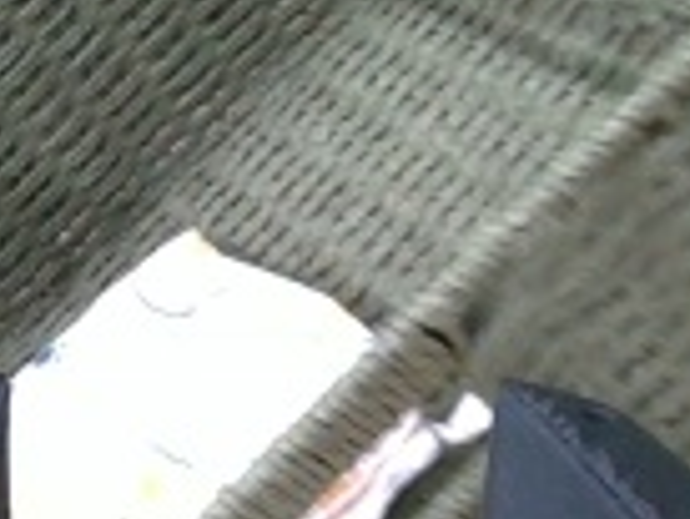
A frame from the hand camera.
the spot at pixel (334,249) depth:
39.2 centimeters
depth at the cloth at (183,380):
35.4 centimeters
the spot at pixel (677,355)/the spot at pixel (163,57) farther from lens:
the spot at pixel (163,57)
